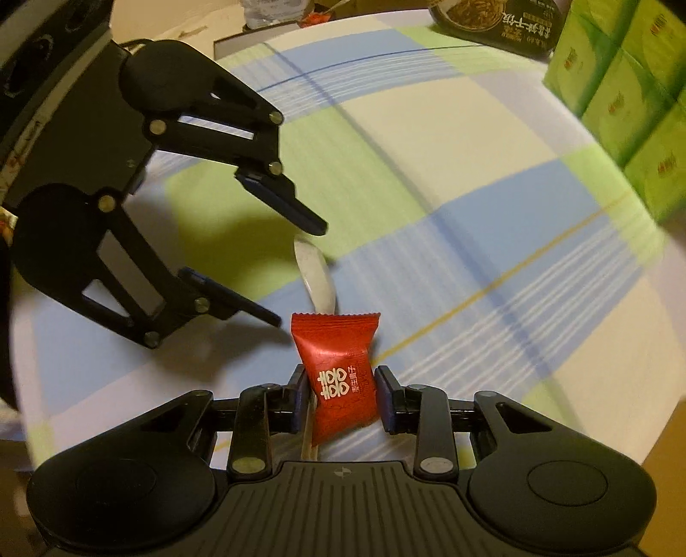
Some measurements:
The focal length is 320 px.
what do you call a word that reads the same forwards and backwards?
a palindrome

Which is more close to camera, the red candy packet seen at [337, 372] or pixel [367, 96]?
the red candy packet seen at [337, 372]

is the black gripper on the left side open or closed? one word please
open

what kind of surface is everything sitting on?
it's a checked cloth in blue, green and off-white.

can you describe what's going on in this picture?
a black gripper at the bottom has its fingers on either side of a small red packet, with a pale spoon-like item behind it. a second black gripper reaches in from the left. some green packs are stacked at the upper right, on a checked cloth.

